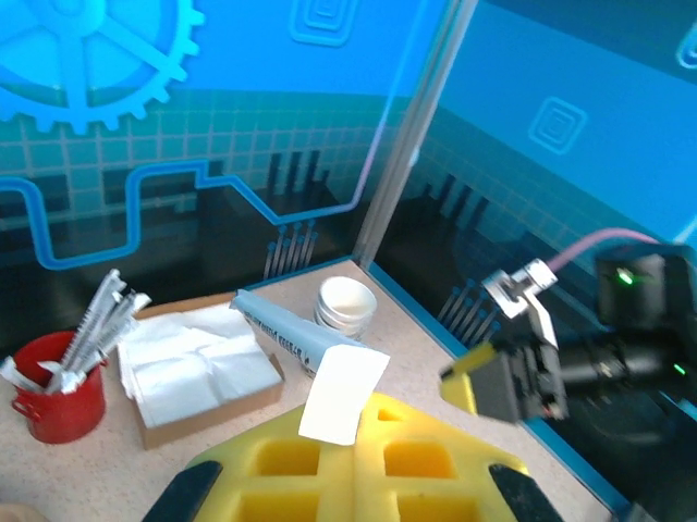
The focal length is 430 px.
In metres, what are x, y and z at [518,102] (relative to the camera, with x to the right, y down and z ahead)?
(0.296, -0.274, 0.731)

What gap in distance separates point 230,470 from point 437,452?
0.107 feet

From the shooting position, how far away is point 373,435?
70 mm

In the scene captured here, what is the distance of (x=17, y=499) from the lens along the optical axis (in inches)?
19.59

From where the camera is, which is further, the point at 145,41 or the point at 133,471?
the point at 133,471

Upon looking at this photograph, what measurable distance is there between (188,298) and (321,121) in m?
0.412

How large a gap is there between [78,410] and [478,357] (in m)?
0.491

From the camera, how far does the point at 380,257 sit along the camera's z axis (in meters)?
1.072

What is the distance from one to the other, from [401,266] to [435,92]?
400mm

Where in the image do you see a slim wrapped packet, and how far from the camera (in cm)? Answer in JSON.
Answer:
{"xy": [285, 332], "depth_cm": 9.5}

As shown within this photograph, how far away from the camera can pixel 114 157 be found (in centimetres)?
55.3

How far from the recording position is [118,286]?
52.8 centimetres

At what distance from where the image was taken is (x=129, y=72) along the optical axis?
0.502 m

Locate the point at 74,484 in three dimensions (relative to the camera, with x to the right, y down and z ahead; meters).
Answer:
(-0.342, 0.280, 0.524)

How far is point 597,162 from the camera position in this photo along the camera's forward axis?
0.663 metres

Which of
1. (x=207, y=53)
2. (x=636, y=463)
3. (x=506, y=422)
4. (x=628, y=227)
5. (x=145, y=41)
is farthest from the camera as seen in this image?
(x=636, y=463)

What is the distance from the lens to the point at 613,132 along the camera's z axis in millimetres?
636

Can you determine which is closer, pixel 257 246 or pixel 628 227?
pixel 628 227
